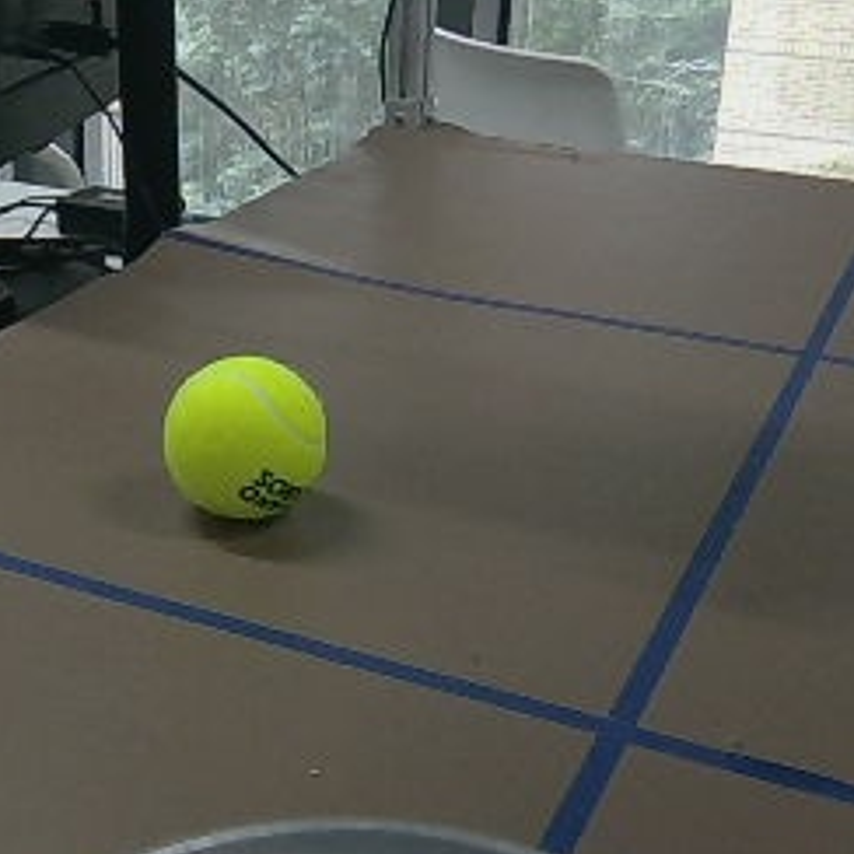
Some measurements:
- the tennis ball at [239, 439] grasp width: 0.065 metres.
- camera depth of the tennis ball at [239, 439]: 0.659 metres.
